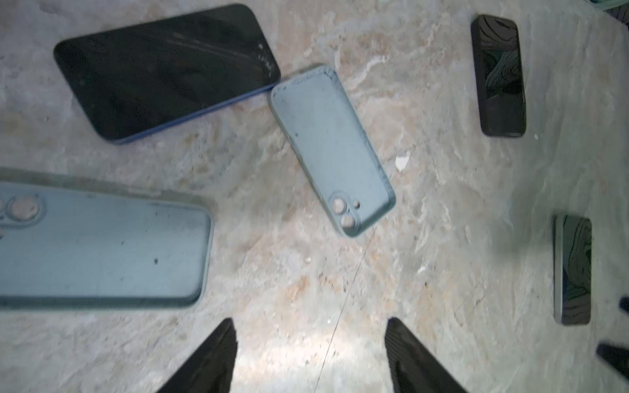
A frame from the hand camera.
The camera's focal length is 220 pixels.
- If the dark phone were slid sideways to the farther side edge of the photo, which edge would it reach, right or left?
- Right
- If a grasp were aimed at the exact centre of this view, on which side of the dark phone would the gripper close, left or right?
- Right
